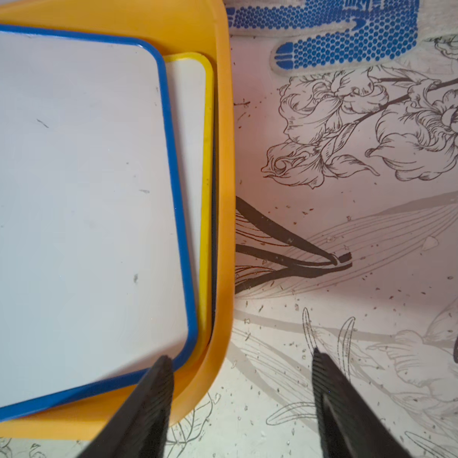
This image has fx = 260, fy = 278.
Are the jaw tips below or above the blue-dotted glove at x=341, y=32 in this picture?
Below
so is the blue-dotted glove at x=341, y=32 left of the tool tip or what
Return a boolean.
False
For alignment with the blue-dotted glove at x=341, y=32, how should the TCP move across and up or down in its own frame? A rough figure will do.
Right: 8 cm / up: 12 cm
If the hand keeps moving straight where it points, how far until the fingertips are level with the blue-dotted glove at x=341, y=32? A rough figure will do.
18 cm
